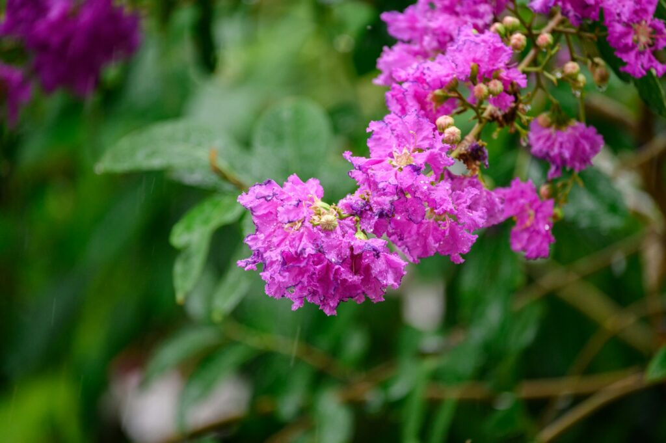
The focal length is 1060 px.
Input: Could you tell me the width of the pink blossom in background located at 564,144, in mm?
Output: 34 mm
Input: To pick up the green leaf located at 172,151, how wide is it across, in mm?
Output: 32 mm
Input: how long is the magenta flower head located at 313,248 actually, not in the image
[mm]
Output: 73 mm
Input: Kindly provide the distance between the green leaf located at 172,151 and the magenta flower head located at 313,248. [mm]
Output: 174 mm
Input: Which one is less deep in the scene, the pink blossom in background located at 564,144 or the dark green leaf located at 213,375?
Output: The pink blossom in background
